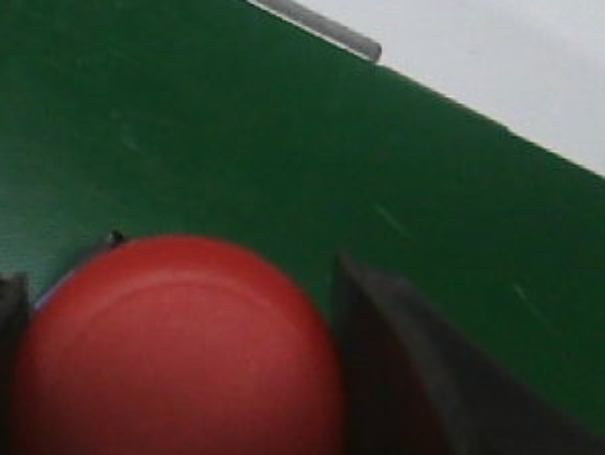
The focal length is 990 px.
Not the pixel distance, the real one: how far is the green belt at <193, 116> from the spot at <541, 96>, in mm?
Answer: It comes to 148 mm.
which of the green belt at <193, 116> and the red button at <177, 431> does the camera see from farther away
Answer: The green belt sits farther back.
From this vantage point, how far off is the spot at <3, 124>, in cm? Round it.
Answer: Approximately 19 cm.
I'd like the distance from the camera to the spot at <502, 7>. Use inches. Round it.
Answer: I'd estimate 12 in.
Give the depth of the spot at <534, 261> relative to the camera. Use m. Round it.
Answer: The depth is 0.22 m.
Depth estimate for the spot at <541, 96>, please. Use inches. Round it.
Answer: About 12 in from the camera.
